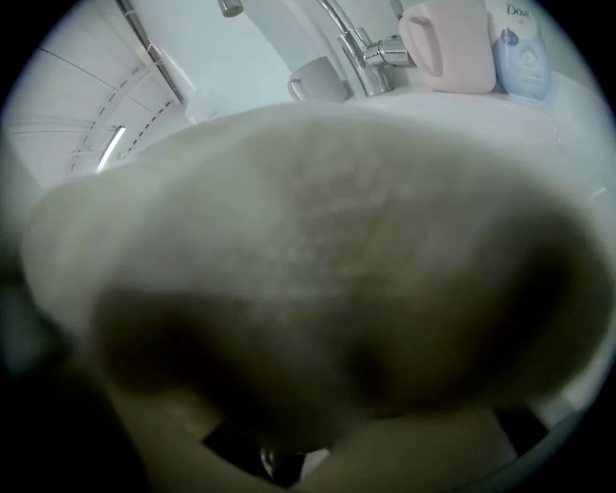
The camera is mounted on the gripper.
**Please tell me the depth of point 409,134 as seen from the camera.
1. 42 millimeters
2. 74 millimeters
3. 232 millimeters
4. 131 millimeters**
4. 131 millimeters

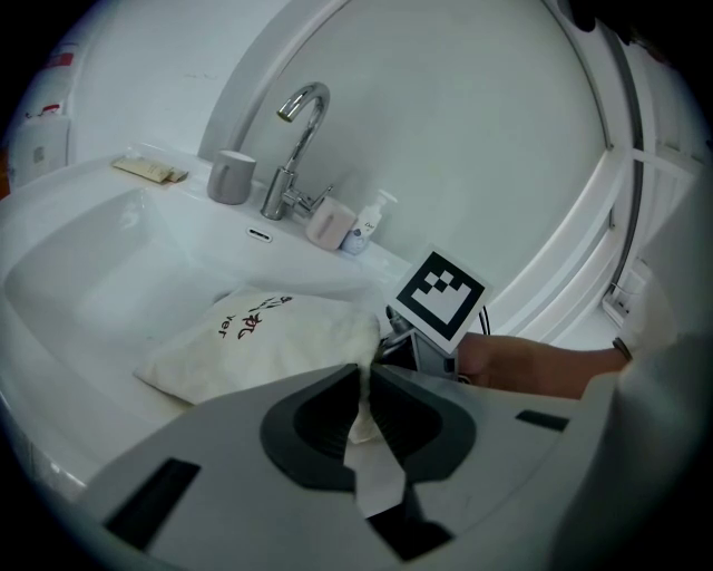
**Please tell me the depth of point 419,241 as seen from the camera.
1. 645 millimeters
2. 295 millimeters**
1. 645 millimeters

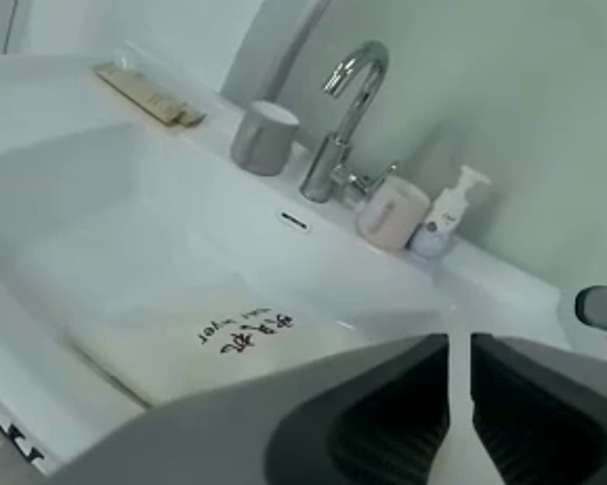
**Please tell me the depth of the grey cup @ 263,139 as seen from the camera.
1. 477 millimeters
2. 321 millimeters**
1. 477 millimeters

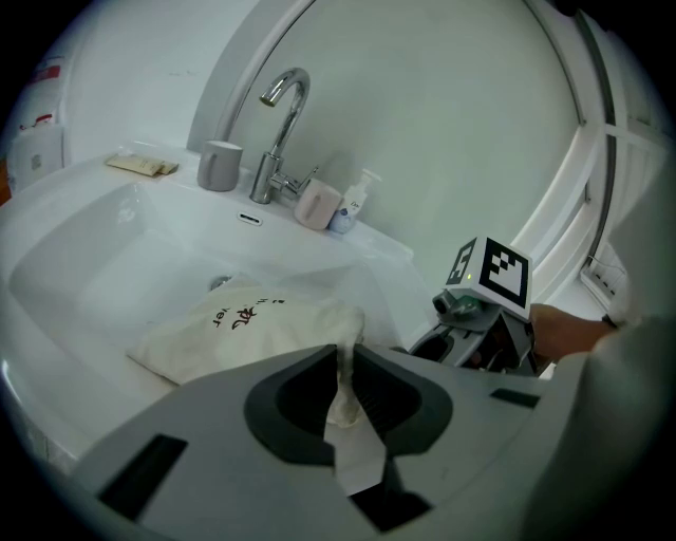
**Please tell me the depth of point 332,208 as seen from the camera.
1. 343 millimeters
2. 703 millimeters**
1. 343 millimeters

